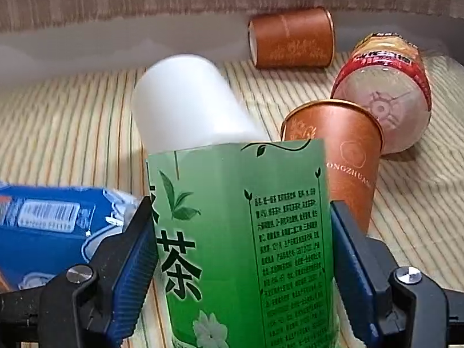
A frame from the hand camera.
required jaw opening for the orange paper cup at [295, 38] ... 6.2cm
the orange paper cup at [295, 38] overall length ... 9.2cm
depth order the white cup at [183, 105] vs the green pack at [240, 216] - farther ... The white cup
